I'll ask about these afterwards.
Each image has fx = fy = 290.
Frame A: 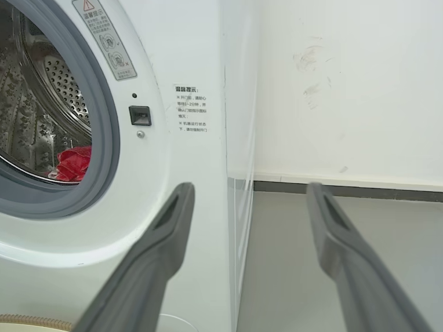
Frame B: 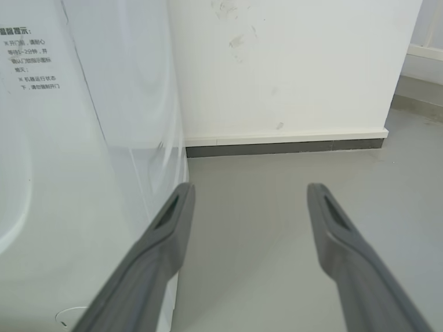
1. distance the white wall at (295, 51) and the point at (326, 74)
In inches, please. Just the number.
4.7
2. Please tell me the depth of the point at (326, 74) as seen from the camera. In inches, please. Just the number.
32.6
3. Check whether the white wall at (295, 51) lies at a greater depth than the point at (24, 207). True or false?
True.
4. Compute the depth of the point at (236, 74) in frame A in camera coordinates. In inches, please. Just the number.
14.1
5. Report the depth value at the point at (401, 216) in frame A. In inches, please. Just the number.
34.0
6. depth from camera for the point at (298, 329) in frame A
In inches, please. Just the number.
22.8
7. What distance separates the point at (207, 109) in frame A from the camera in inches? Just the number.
11.6
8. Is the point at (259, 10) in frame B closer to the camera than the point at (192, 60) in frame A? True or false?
False.
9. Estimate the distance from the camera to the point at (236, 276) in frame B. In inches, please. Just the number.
24.3
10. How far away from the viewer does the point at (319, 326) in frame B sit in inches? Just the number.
20.2
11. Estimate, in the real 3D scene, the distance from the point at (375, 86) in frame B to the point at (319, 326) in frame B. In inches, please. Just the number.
27.7
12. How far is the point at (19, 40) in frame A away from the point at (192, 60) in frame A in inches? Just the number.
25.3
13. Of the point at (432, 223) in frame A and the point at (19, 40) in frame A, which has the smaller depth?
point at (19, 40) in frame A
